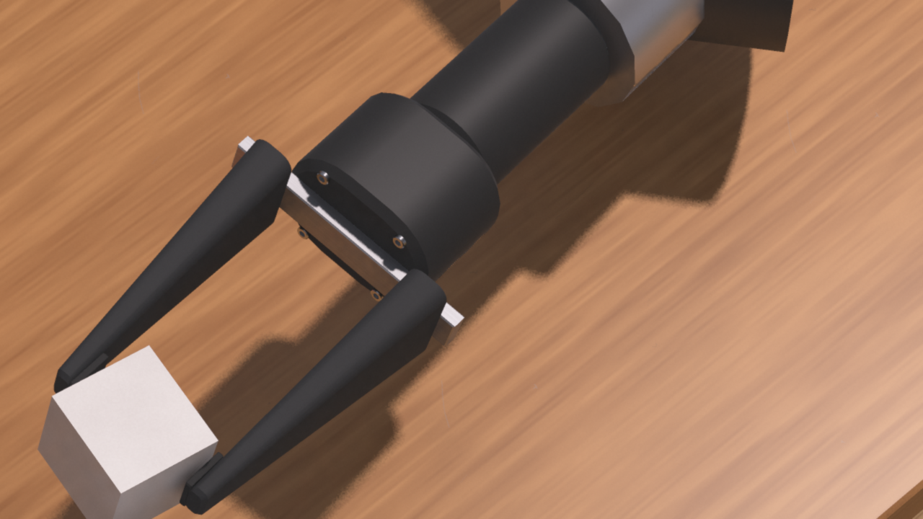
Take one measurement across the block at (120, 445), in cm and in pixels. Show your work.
Actual size ≈ 5.2 cm
Opposite edges: (63, 486), (188, 398)
Size in pixels = √((188 − 63)² + (486 − 398)²) = 153 px
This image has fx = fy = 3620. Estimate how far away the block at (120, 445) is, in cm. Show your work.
Distance = focal length × actual size ÷ size in pixels = 3620 × 5.2 ÷ 153 = 123.0 cm
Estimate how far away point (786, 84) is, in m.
1.399
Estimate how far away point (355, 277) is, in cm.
124.8
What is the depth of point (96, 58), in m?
1.400
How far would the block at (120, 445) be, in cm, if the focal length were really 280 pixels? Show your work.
Distance = focal length × actual size ÷ size in pixels = 280 × 5.2 ÷ 153 = 9.5 cm
